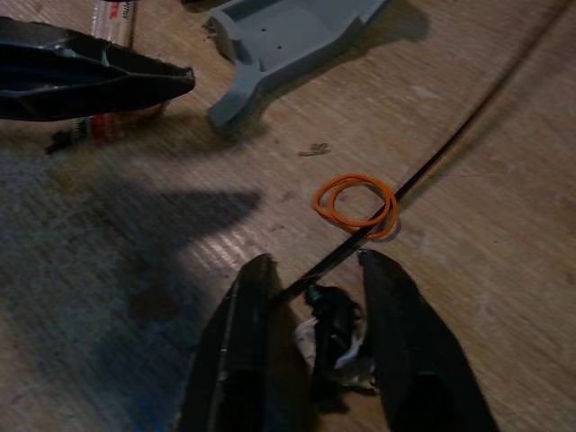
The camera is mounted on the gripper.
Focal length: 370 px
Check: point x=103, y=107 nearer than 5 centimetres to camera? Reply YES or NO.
NO.

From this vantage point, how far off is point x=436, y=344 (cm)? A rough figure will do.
7 centimetres.

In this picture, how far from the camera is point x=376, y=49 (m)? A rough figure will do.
0.16 metres.

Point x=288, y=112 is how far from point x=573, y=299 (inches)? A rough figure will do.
4 inches.

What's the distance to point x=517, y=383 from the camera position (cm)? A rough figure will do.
10 centimetres.

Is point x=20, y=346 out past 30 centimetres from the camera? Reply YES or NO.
NO.

